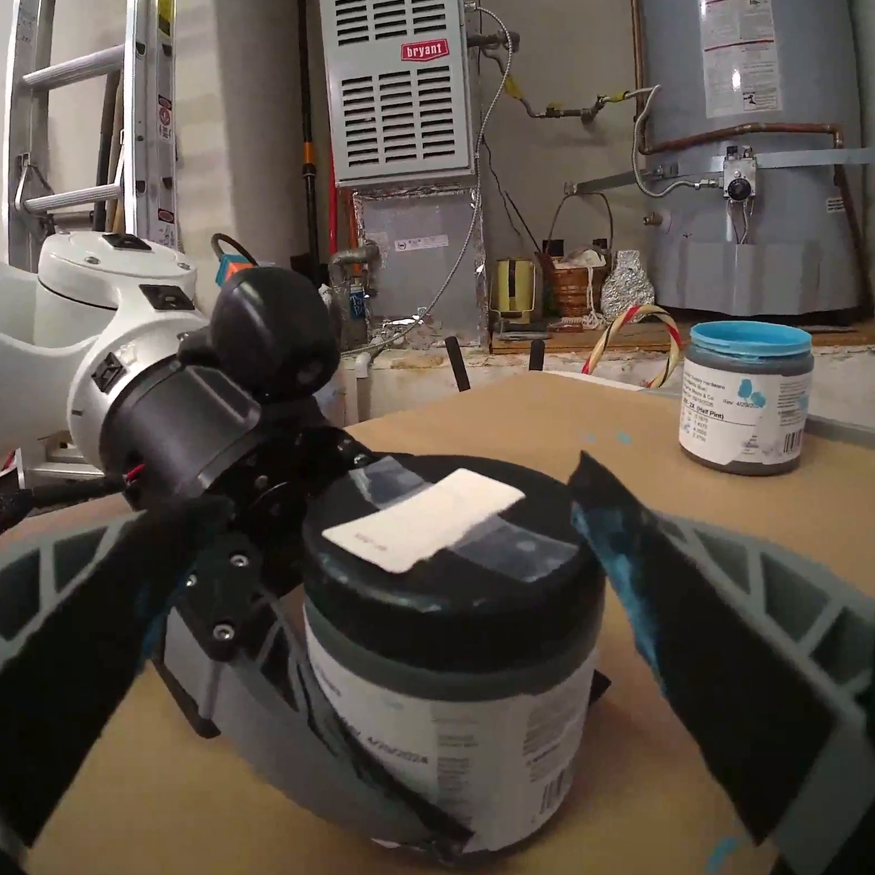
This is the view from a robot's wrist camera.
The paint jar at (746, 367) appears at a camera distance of 28 cm.
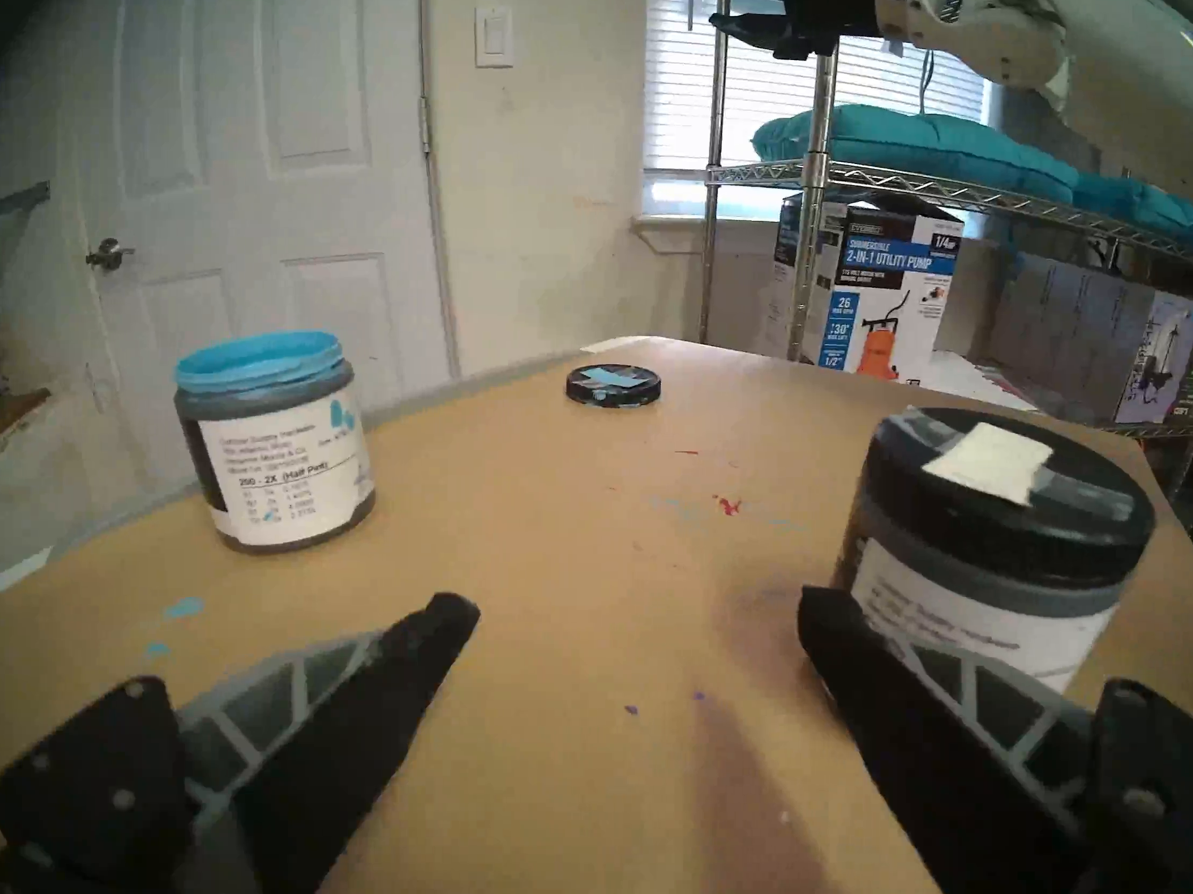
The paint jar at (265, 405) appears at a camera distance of 18 cm.
